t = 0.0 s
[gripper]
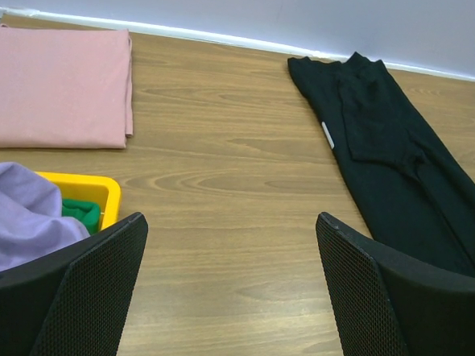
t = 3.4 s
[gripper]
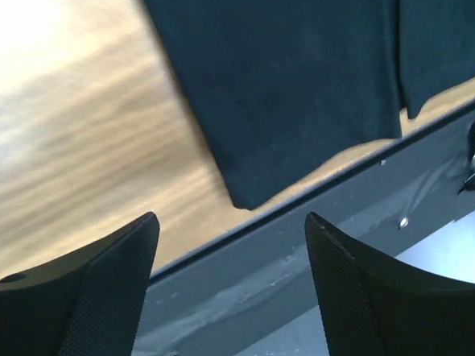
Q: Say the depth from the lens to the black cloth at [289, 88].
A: 7.6 inches.
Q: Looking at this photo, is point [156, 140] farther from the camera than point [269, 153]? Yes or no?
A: No.
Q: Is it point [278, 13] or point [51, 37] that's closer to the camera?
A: Point [51, 37].
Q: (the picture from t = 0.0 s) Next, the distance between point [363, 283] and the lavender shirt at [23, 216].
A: 9.6 inches.
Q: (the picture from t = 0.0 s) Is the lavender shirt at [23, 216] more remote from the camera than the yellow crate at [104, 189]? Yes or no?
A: No.
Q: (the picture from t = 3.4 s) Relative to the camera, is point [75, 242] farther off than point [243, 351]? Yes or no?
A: No.
